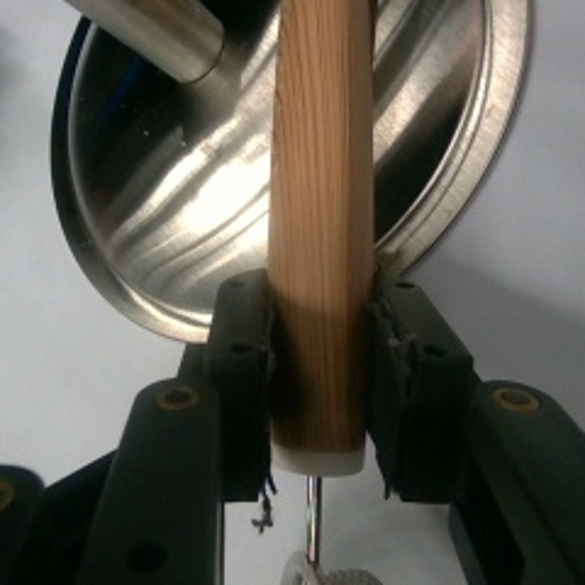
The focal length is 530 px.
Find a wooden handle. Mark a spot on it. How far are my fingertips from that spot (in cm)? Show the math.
Where the fingertips would meet: at (304, 322), depth: about 11.2 cm
Wooden handle: at (322, 174), depth: about 9.3 cm
Ahead = object depth - fingertip depth = 9.3 - 11.2 = -1.9 cm
Right of the fingertips: about 0.2 cm
Down from the fingertips: about -2.7 cm
Distance = sqrt(ahead^2 + right^2 + down^2) = sqrt((-1.9)^2 + 0.2^2 + (-2.7)^2) = 3.3 cm
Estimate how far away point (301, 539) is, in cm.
12.0
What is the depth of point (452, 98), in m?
0.116
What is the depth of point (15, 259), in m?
0.189
